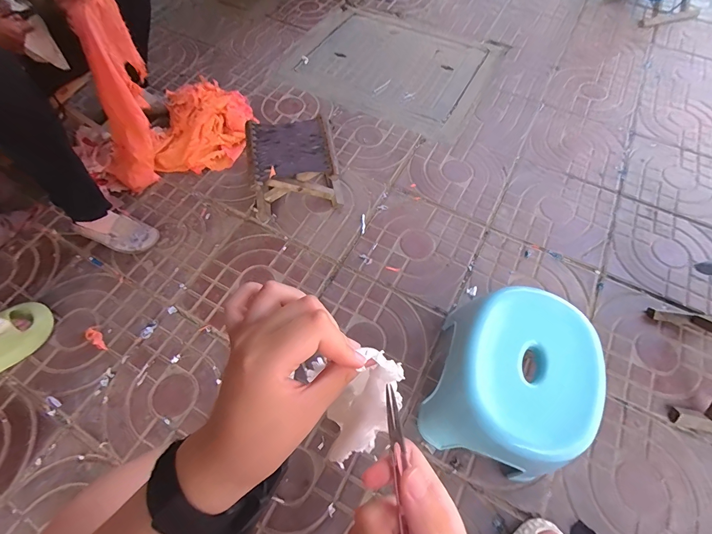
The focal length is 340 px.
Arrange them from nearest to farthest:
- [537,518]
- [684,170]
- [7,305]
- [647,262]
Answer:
[537,518] → [7,305] → [647,262] → [684,170]

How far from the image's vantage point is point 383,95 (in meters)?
1.259

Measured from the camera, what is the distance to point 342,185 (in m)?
1.064

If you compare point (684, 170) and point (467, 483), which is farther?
point (684, 170)

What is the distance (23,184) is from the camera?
855mm

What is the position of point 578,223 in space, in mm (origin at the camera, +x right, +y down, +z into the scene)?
(641, -127, 990)

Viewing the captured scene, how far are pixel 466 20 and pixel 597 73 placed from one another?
0.537 meters

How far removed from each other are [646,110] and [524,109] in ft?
1.346

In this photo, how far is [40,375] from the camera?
74.1cm

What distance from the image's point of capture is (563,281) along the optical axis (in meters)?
0.906

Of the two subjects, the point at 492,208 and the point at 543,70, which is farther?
the point at 543,70

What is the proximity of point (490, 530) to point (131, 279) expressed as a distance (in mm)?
986

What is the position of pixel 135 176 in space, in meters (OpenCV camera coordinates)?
(-0.629, -0.260, 0.980)

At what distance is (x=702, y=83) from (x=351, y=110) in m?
1.258

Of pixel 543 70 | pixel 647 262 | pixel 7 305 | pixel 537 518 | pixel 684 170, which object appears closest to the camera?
pixel 537 518

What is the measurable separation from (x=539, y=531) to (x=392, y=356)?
41.5 centimetres

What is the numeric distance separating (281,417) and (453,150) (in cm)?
110.2

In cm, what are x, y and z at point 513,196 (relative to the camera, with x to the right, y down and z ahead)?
(47.8, -21.6, 104.1)

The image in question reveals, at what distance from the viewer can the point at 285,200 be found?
1041mm

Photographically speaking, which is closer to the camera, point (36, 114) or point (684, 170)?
point (36, 114)

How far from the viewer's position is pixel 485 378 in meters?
0.571

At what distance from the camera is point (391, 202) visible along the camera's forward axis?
1052 mm

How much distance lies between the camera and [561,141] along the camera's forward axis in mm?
1132
